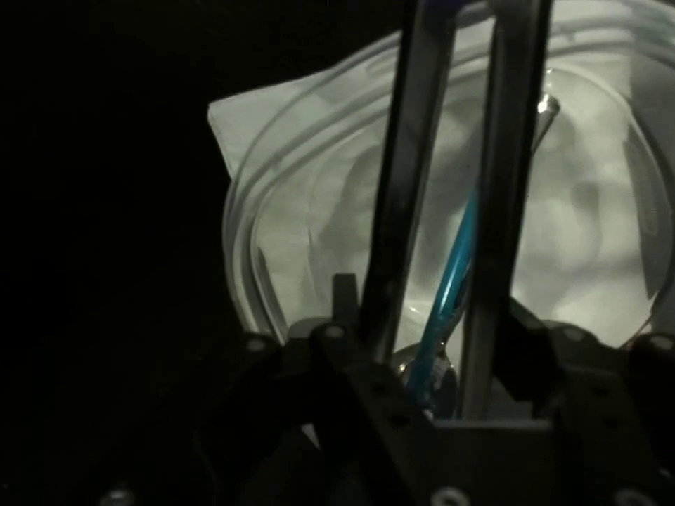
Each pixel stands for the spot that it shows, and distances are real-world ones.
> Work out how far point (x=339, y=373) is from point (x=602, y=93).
Straight line: 0.166 meters.
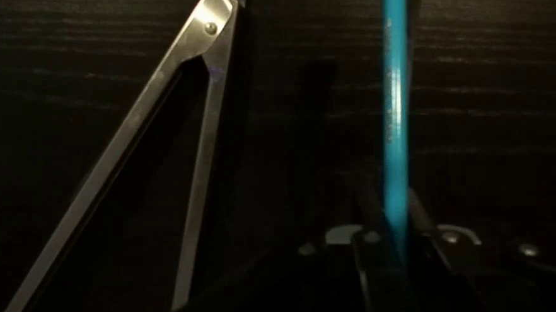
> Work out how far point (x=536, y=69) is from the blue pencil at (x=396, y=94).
Straight line: 0.112 meters.
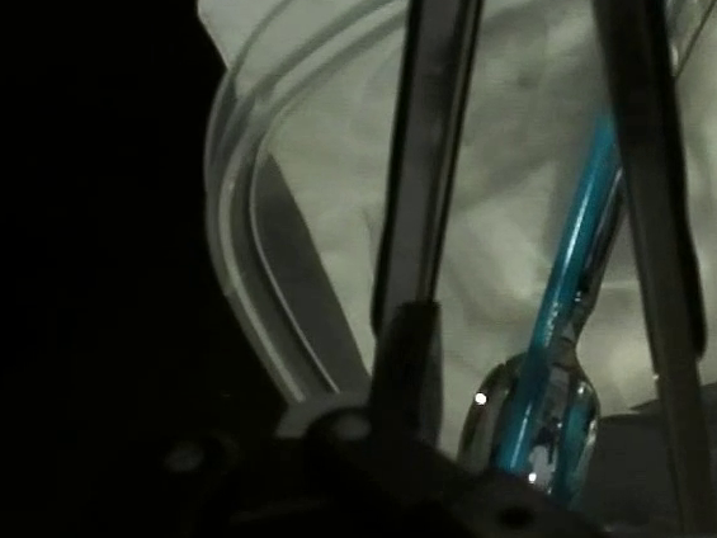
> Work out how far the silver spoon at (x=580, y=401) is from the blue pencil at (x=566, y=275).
Straight line: 0.032 meters.
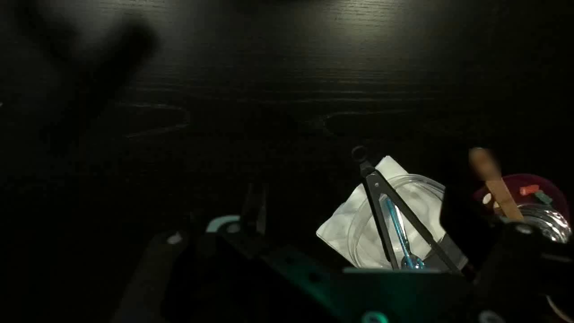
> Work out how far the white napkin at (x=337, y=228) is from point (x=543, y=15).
Straight line: 0.435 meters.
